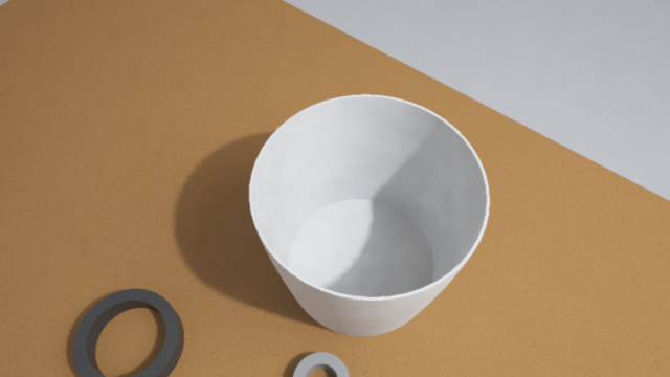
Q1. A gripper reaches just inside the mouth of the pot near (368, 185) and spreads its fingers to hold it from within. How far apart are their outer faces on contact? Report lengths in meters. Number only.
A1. 0.194

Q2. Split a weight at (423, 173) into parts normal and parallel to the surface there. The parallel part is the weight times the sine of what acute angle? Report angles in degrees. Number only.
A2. 83

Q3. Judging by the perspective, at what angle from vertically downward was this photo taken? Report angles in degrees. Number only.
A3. 31

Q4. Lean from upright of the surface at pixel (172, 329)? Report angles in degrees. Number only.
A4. 89

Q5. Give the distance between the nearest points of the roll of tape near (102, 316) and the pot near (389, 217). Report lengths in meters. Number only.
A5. 0.112

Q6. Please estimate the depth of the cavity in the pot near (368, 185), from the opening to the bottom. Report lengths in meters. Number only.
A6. 0.156

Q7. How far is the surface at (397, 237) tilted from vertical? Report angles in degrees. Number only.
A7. 90

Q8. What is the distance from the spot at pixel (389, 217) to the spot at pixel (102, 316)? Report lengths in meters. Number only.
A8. 0.318

